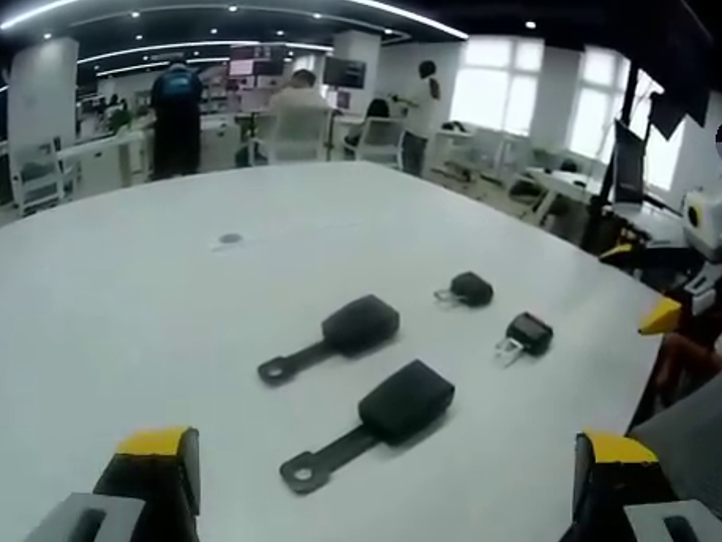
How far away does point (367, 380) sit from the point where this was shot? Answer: It's roughly 11.8 inches from the lens.
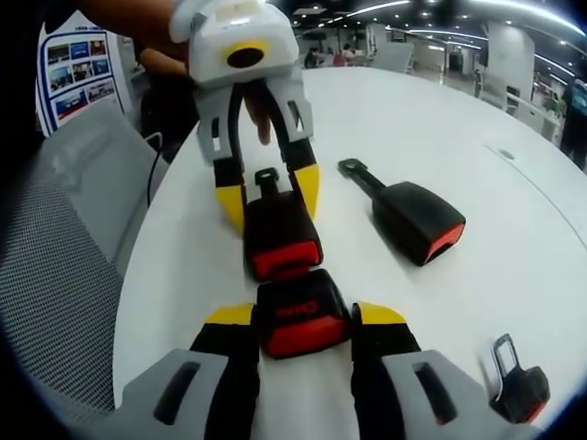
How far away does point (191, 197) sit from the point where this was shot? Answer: It's roughly 9.8 inches from the lens.
